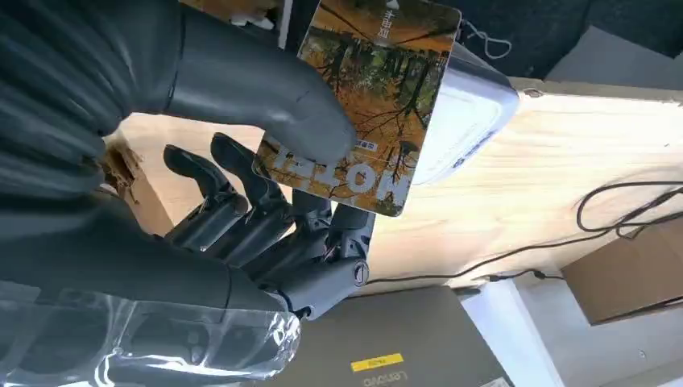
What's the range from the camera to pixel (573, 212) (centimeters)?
Pixel (573, 212) has a depth from the camera of 44.5 cm.
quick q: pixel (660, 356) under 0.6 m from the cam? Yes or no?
no
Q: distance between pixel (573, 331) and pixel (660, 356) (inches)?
In the real scene, pixel (573, 331) and pixel (660, 356) are separated by 9.1 in, point to point.
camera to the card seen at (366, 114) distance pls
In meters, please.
The card seen at (366, 114) lies at roughly 0.124 m from the camera.
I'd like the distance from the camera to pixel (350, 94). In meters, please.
Relative to the camera, pixel (350, 94) sits at a depth of 0.126 m.
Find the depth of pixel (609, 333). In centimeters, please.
The estimated depth of pixel (609, 333) from the camera is 83.3 cm.
